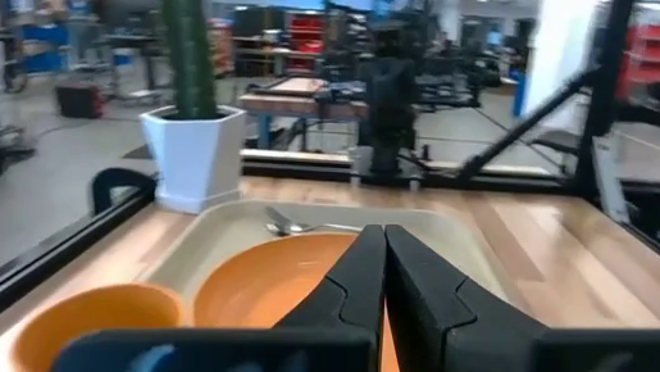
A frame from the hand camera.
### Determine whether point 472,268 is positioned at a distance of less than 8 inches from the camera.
no

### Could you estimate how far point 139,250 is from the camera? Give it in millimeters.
511 millimeters or so.

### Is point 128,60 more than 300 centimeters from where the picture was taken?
yes

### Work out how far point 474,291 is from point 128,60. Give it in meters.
I get 6.240 meters.

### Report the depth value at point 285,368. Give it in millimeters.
Somewhere near 36 millimeters.

